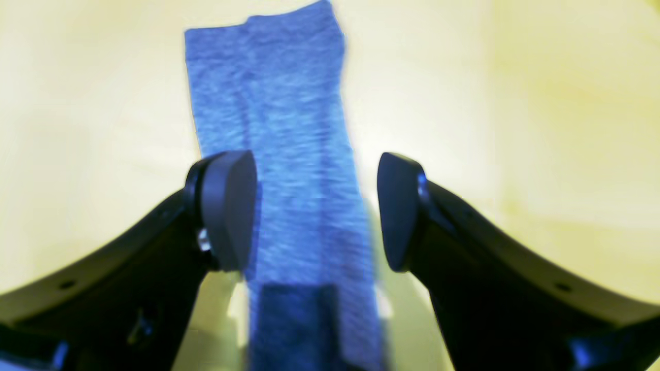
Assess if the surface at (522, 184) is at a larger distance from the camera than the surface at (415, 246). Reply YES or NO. YES.
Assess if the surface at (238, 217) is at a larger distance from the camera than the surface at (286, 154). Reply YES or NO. NO.
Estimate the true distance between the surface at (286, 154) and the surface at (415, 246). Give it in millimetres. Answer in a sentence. The surface at (415, 246) lies at a distance from the surface at (286, 154) of about 100 mm.
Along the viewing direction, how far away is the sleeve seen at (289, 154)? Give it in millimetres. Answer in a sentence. The distance from the camera to the sleeve seen at (289, 154) is 162 mm.
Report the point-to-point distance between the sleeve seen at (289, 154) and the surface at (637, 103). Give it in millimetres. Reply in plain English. Straight-line distance, the sleeve seen at (289, 154) to the surface at (637, 103): 206 mm.
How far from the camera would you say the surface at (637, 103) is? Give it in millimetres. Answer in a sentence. The distance from the camera to the surface at (637, 103) comes out to 162 mm.
